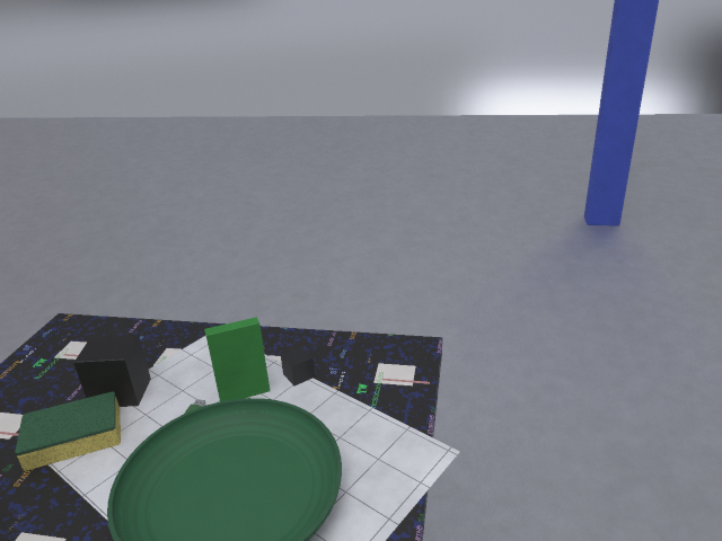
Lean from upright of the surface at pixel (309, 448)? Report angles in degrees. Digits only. 66
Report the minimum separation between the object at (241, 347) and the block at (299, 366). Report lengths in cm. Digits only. 2.6
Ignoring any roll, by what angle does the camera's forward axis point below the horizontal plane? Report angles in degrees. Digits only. 28
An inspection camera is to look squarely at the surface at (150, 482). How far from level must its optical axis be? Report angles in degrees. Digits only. 69
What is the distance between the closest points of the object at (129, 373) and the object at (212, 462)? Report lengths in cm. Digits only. 8.8
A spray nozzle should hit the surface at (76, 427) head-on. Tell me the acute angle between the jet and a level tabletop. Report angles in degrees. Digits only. 90
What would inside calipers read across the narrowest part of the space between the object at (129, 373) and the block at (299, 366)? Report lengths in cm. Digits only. 17.8
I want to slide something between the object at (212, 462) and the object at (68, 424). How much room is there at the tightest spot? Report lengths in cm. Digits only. 4.9
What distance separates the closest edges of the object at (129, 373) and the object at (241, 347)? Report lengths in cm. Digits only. 10.0
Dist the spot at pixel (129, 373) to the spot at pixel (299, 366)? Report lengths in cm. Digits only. 20.7
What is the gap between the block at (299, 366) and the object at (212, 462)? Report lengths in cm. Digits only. 6.0
